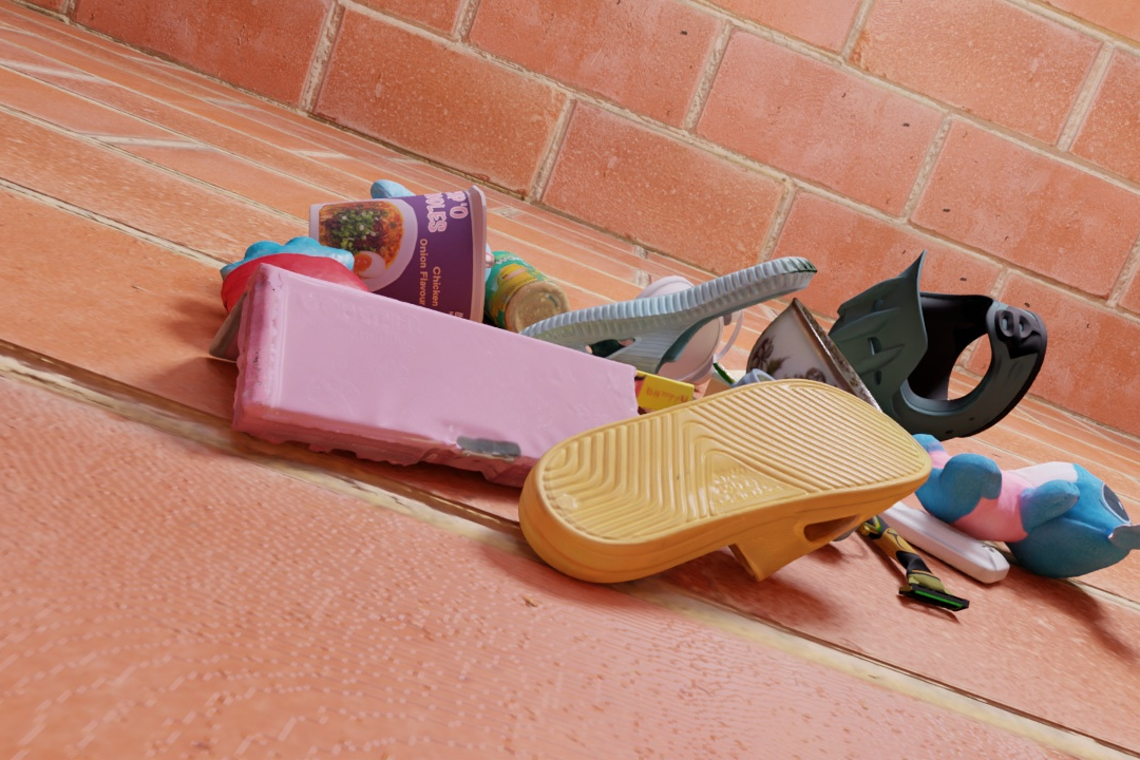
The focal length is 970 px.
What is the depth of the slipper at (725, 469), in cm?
54.6
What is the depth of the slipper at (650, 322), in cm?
84.5
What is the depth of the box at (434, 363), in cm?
56.3
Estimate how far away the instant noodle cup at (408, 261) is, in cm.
73.7
